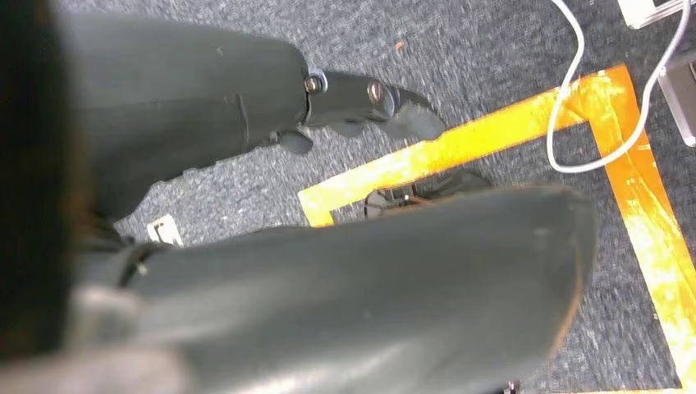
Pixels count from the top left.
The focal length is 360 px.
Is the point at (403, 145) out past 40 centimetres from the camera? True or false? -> true
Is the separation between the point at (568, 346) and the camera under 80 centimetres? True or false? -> true
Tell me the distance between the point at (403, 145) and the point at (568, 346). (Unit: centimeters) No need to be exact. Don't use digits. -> thirty-four centimetres
